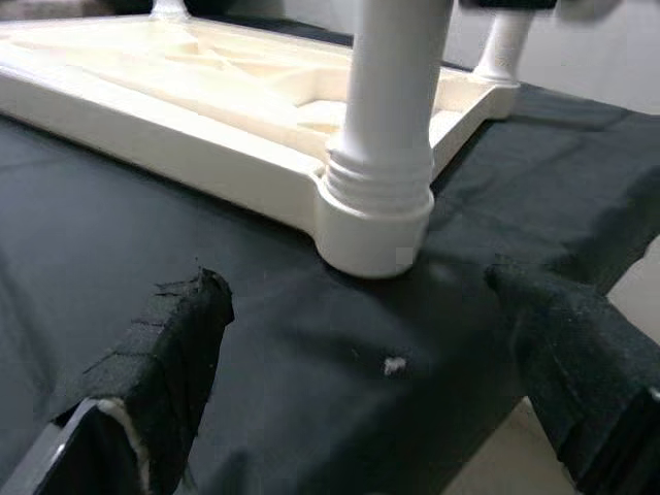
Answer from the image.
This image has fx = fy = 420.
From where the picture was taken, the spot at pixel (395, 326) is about 18 cm away.
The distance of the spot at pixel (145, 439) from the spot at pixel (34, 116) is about 33 cm.
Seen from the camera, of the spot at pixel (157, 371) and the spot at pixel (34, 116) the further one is the spot at pixel (34, 116).
